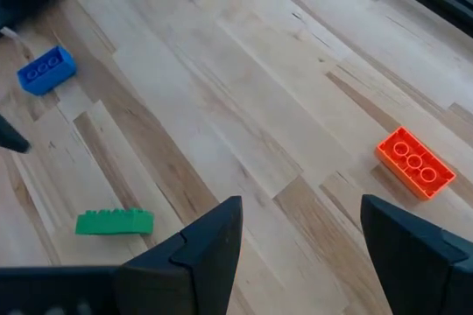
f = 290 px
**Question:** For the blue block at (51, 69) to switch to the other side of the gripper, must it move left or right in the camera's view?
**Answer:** right

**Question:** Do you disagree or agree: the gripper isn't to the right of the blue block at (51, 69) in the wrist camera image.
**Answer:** disagree

